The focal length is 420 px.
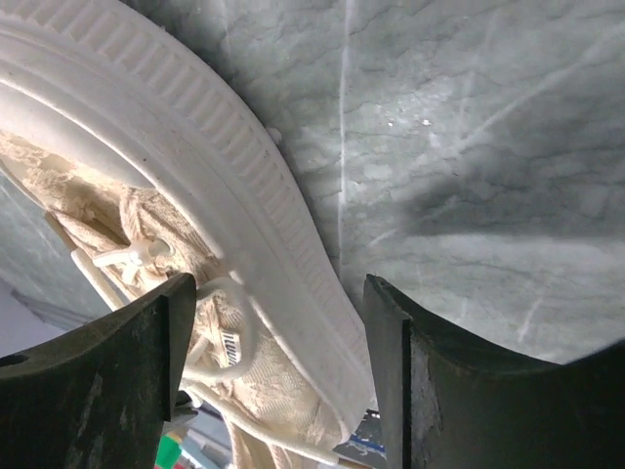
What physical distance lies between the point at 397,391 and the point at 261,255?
6.7 centimetres

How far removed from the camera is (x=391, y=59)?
0.367ft

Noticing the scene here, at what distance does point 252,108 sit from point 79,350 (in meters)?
0.095

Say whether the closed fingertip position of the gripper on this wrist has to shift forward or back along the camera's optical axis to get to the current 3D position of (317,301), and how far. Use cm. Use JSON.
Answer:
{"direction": "forward", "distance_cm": 3.0}

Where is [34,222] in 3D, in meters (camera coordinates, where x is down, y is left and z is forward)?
(-0.010, 0.234, 0.346)

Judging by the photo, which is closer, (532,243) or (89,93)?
(89,93)

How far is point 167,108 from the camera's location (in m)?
0.122

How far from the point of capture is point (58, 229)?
0.169 metres

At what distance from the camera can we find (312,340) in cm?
18.0

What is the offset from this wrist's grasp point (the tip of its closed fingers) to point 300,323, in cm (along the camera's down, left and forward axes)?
(1.8, -0.7, 2.3)

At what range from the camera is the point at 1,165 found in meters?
0.147

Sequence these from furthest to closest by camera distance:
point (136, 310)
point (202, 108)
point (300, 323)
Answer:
point (300, 323) → point (202, 108) → point (136, 310)

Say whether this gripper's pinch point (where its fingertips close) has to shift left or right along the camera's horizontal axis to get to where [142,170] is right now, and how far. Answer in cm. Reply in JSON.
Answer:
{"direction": "left", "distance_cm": 3.8}

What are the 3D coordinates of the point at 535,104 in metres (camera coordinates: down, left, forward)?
(-0.032, -0.054, 0.104)

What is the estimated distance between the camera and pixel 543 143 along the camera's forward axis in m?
0.110

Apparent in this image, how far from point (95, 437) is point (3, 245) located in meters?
0.488

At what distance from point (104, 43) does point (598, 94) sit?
4.97 inches

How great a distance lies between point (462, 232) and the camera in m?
0.144

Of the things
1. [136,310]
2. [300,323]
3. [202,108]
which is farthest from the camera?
[300,323]

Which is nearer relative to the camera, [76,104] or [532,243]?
[76,104]

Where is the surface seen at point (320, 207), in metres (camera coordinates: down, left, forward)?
(-0.011, -0.003, 0.166)

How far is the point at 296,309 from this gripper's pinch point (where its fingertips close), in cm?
2.3

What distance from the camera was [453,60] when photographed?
105mm

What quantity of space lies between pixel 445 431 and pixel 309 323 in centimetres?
10.7

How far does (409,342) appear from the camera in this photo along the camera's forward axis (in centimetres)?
9.1

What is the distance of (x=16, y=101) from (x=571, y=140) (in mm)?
147
